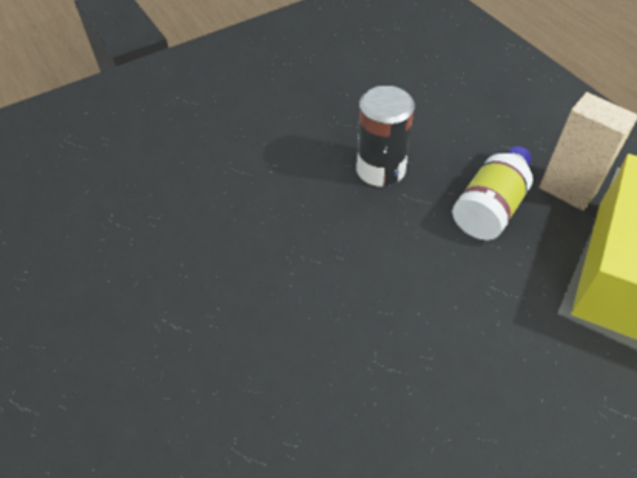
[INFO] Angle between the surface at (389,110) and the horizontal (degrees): 2
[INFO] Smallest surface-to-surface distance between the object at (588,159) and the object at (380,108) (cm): 18
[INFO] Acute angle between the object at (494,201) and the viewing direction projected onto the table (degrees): 36
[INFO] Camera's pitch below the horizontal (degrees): 54
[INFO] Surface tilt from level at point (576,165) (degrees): 90
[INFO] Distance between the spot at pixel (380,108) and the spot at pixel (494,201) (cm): 17
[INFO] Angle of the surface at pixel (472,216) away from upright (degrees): 0
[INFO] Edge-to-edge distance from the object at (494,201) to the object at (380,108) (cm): 9
